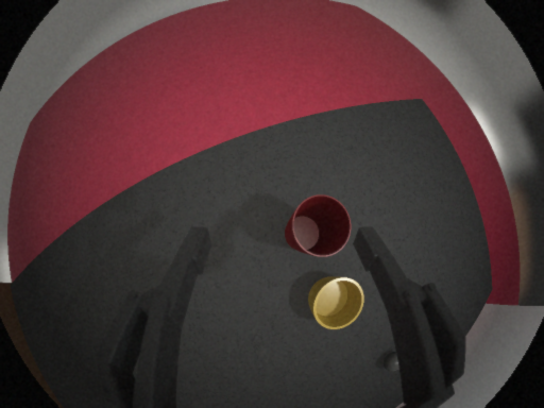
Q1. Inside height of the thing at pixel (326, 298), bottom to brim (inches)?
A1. 1.4

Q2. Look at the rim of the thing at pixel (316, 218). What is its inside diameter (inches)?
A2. 2.2

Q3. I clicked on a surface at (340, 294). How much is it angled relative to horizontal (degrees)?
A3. 0

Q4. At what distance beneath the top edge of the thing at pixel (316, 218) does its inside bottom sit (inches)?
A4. 3.5

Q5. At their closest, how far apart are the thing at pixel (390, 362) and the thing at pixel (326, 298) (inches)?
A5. 5.9

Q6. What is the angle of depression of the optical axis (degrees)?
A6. 76

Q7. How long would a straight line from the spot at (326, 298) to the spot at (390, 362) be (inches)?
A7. 7.6

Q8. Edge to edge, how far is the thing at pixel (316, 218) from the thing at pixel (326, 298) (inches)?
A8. 1.6

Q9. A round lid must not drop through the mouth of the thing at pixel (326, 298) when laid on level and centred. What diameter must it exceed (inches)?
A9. 2.5

